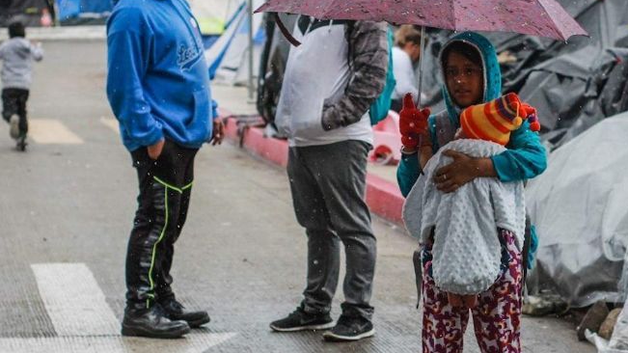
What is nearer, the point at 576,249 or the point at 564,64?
the point at 576,249

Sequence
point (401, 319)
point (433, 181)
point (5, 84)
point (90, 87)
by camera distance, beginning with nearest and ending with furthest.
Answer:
point (433, 181) < point (401, 319) < point (5, 84) < point (90, 87)

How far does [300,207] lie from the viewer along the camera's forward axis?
20.2 ft

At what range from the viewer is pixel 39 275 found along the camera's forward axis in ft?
24.6

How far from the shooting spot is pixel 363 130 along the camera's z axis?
5992 mm

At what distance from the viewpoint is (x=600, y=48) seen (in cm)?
1126

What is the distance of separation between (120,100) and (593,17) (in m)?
7.50

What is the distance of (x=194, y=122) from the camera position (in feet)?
19.5

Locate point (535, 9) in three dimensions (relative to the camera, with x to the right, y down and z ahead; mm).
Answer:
(723, -545, 4055)

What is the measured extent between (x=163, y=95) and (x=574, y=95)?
5307 millimetres

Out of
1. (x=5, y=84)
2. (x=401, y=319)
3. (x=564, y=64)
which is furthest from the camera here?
(x=5, y=84)

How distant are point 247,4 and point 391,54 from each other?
1458 cm

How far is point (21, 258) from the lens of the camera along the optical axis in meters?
7.99

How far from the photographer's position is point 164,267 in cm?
619

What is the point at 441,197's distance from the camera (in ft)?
13.7

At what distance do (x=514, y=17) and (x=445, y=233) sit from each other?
74 cm

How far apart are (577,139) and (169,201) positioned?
3.12 m

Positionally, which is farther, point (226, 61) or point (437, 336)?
point (226, 61)

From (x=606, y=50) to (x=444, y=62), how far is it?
618cm

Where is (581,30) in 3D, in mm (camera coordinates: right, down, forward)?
(901, -493, 4195)

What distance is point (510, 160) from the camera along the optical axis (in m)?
4.07

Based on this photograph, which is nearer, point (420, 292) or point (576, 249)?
point (420, 292)

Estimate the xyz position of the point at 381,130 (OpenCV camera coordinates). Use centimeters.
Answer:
(68, -46, 1259)
